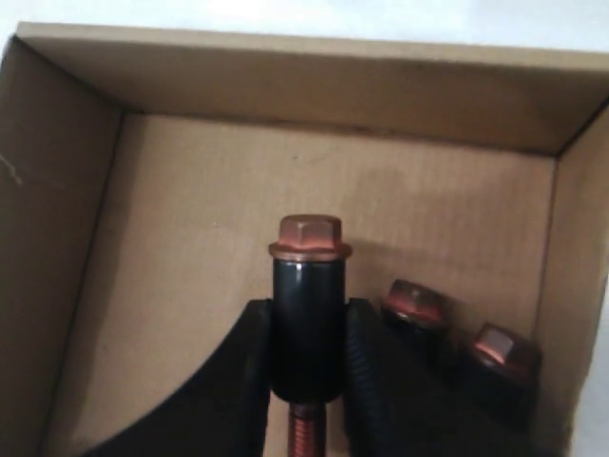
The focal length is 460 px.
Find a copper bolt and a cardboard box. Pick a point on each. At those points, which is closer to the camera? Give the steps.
Copper bolt: at (309, 237), depth ~ 10.2 cm
Cardboard box: at (159, 151), depth ~ 16.7 cm
Comparison: 10.2 < 16.7
Closer: copper bolt
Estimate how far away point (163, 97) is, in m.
0.155
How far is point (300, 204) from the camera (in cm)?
15.2
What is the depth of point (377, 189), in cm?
14.8
